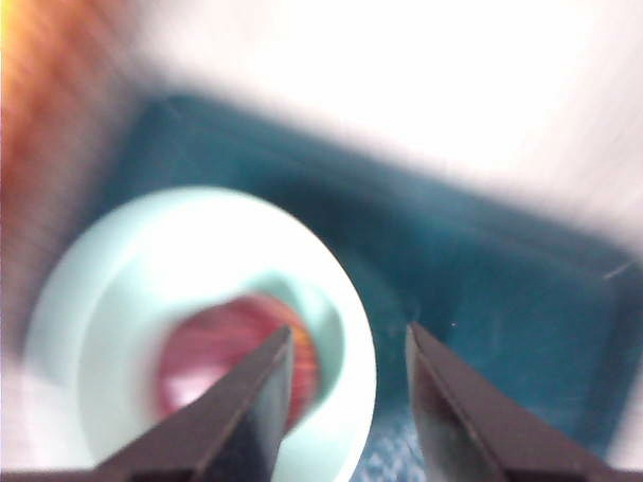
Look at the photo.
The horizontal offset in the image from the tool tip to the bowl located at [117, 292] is 9.5 cm left.
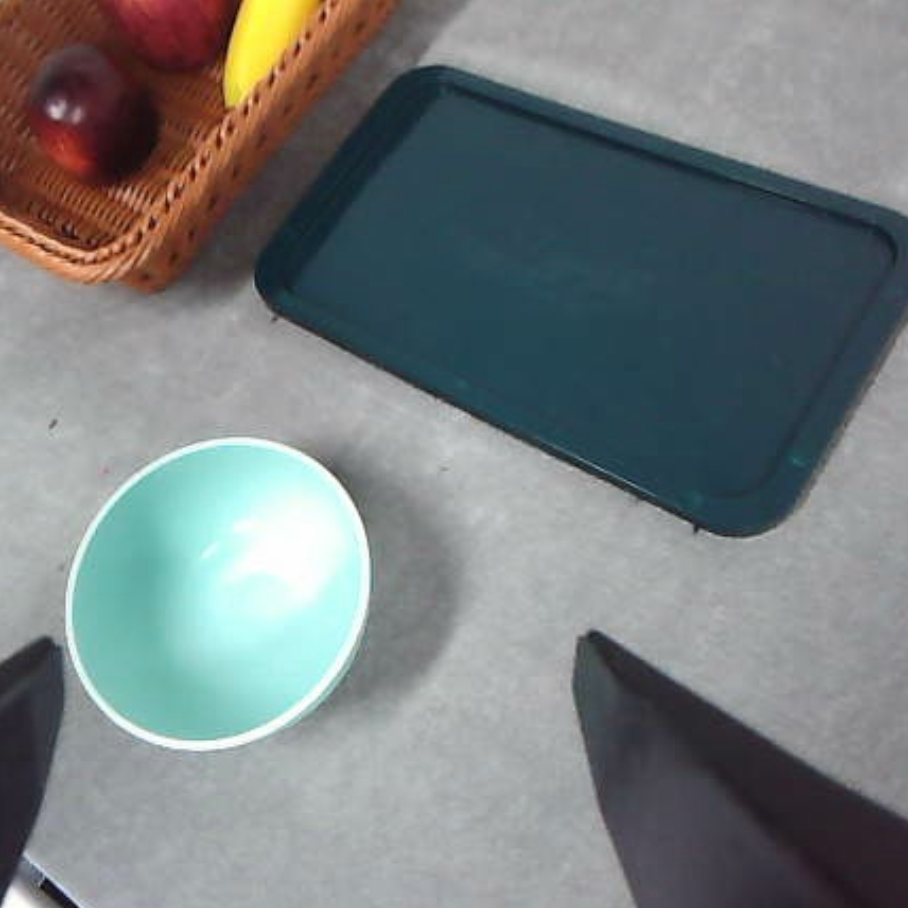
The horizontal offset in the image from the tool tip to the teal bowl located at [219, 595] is 4.3 cm left.
